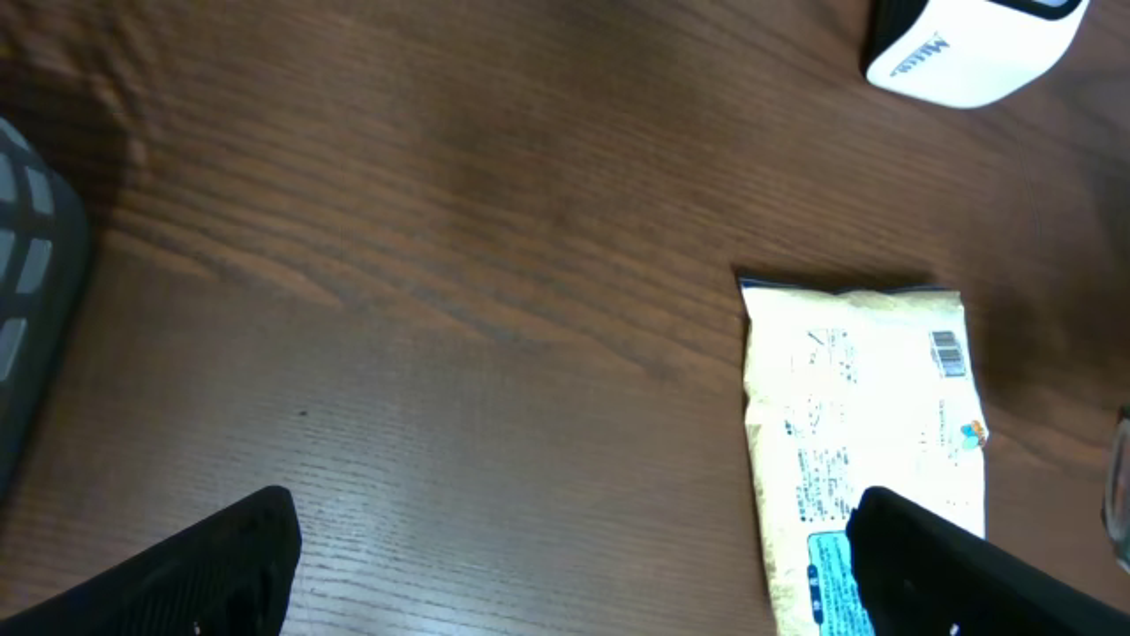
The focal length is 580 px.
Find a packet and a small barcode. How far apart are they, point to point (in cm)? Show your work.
Packet: pixel (866, 417), depth ~ 29.9 cm
Small barcode: pixel (947, 347), depth ~ 29.8 cm
Difference in the image plane ~ 5.6 cm
Depth difference = 29.9 - 29.8 = 0.1 cm
Total distance = sqrt(difference in the image plane**2 + depth difference**2) = sqrt(5.6**2 + 0.1**2) = 5.6 cm
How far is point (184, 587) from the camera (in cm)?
7.0
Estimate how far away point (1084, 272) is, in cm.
37.7
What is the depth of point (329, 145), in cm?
28.2
